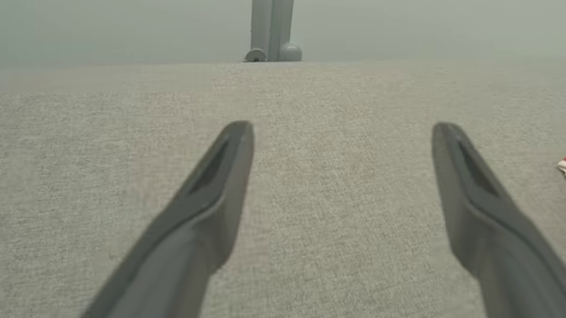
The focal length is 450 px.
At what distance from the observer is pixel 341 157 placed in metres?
0.298

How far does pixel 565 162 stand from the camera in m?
0.313

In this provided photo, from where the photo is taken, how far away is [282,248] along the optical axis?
9.26 inches

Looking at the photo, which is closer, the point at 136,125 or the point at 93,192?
the point at 93,192

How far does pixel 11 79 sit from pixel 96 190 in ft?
0.546

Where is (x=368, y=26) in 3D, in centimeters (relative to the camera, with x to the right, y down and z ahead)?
(15.5, -24.1, 77.8)

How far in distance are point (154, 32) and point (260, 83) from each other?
376 millimetres

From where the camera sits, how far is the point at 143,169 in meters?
0.275

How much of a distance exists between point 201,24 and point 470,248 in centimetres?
67.8

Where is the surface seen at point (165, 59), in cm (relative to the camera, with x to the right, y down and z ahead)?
(-18.6, -15.9, 71.9)

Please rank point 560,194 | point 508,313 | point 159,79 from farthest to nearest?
point 159,79
point 560,194
point 508,313

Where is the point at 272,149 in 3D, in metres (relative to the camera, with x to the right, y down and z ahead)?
(-0.006, -0.007, 0.300)

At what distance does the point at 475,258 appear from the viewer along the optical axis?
0.081m

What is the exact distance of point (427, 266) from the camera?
0.232 meters

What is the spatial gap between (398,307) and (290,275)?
0.175ft

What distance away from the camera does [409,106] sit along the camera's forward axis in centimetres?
36.6

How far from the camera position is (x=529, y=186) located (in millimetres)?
289

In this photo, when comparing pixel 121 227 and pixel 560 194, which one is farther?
pixel 560 194

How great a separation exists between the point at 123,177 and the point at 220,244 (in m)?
0.200

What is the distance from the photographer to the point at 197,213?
0.261 feet

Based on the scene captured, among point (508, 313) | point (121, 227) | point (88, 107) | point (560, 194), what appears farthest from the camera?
point (88, 107)

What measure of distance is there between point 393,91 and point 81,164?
251 millimetres

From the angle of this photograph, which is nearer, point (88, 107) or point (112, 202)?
point (112, 202)
